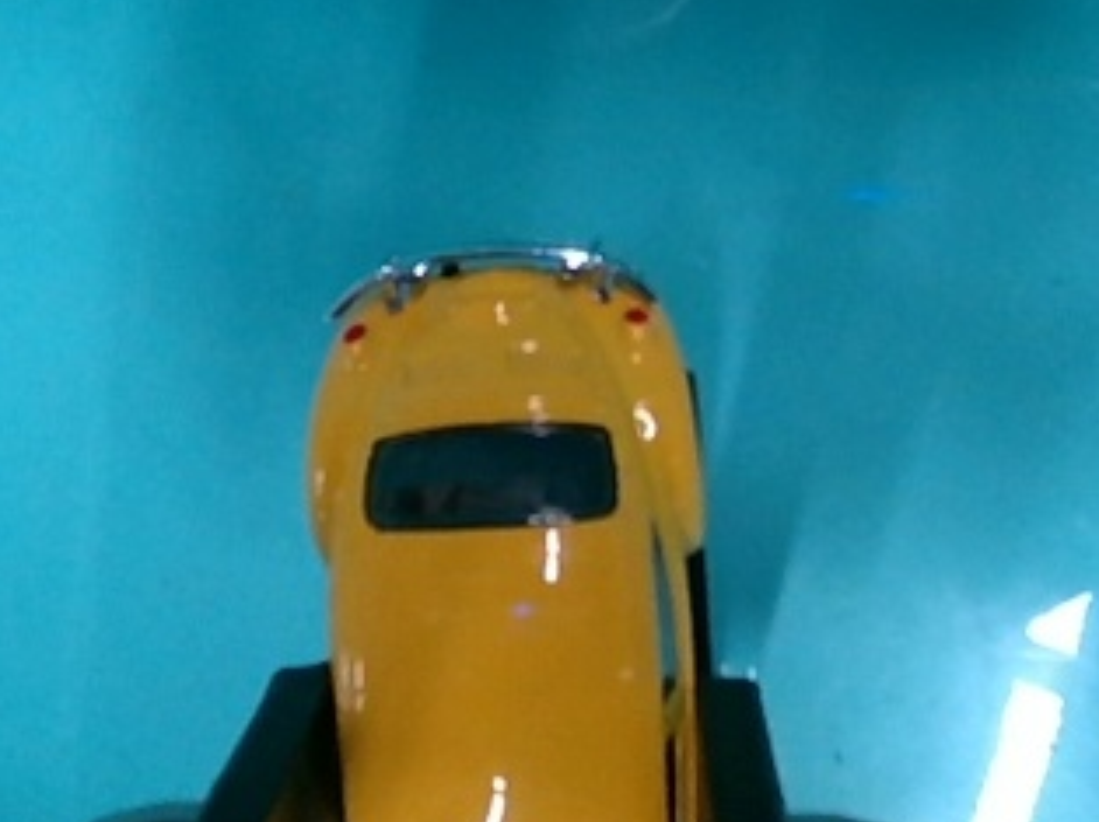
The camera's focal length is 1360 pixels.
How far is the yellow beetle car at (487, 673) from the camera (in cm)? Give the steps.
Physical size ≈ 4.1 cm
Edges: (334, 680), (705, 665)
Apparent size = √((705 − 334)² + (680 − 665)²) = 371 px
Distance from the camera = focal length × physical size ÷ apparent size = 1360 × 4.1 ÷ 371 = 15.0 cm
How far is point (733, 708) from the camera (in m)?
0.146
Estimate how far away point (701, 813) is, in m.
0.137
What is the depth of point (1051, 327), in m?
0.168
